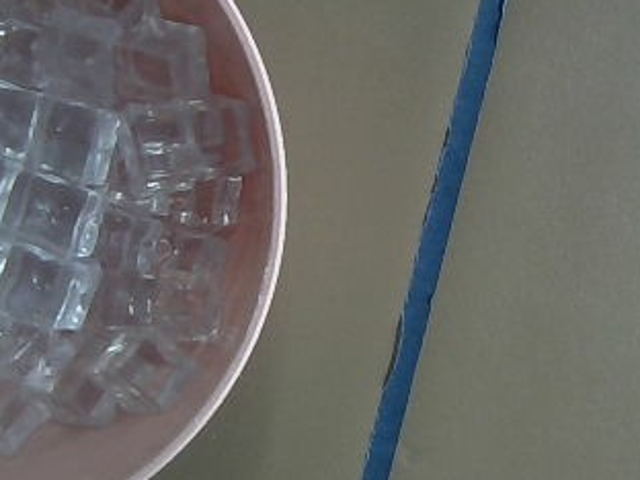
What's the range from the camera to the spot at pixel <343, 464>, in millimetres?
About 358 millimetres.
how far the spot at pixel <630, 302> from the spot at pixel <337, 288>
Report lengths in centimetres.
About 11.0 centimetres.
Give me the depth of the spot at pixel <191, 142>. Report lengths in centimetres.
About 30.4 centimetres.
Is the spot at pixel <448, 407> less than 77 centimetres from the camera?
Yes.
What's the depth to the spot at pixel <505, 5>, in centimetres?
About 34.3 centimetres.
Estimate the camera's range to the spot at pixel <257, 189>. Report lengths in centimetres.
About 29.8 centimetres.
